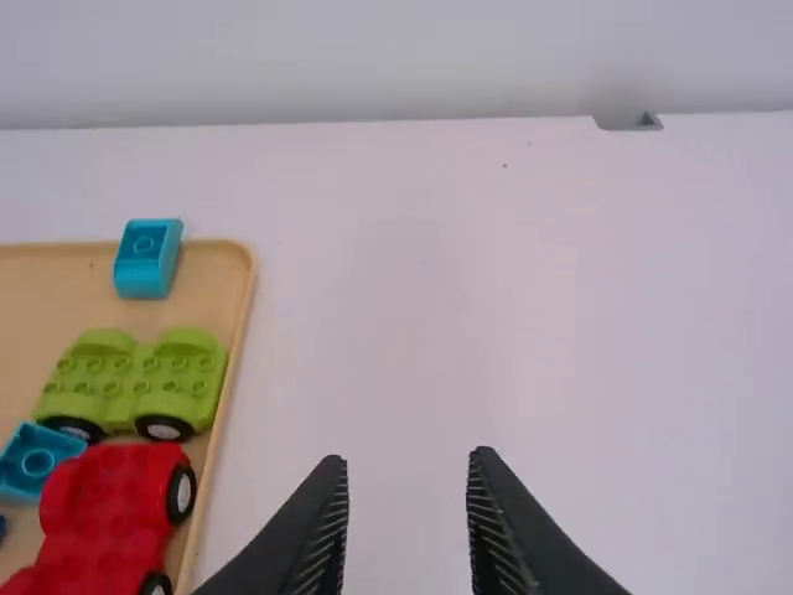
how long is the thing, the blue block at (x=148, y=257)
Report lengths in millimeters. That's around 57 millimeters.
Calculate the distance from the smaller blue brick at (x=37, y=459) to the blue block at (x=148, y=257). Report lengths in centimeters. 14.0 centimeters or so.
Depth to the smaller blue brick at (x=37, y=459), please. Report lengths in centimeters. Estimated at 23.6 centimeters.
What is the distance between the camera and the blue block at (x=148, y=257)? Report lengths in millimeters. Roughly 325 millimeters from the viewpoint.
